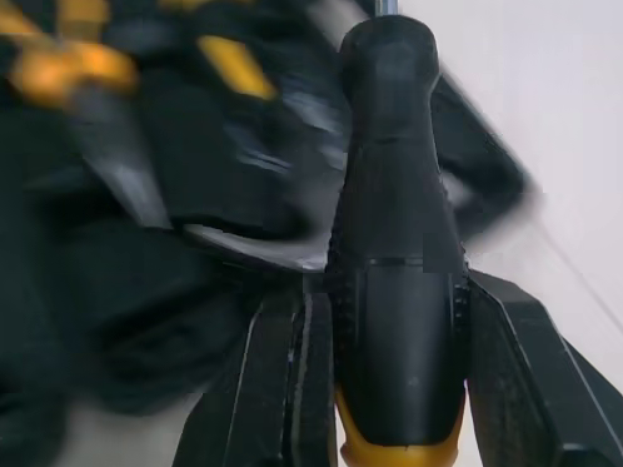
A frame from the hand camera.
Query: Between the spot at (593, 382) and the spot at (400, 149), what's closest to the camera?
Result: spot at (593, 382)
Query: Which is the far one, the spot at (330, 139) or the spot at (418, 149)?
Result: spot at (330, 139)
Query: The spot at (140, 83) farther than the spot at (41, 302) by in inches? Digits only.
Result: 2.2
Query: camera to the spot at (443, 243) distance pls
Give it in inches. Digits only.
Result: 3.4
